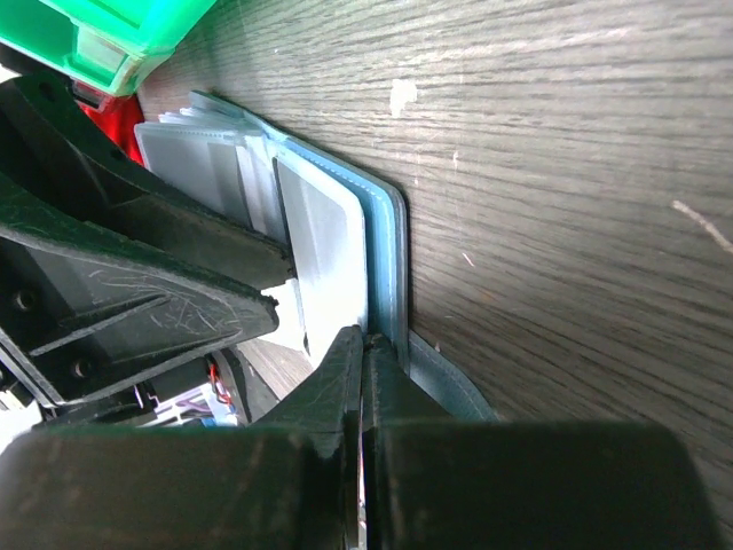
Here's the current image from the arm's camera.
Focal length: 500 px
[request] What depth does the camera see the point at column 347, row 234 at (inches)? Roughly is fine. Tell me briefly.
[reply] Somewhere near 5in.
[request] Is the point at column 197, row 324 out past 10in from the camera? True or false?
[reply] false
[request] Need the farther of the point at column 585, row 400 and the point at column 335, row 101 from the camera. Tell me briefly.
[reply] The point at column 335, row 101 is the farther one.
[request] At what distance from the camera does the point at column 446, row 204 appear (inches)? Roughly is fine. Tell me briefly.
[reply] 4in, roughly.
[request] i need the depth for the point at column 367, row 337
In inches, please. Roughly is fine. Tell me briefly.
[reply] The depth is 5in.
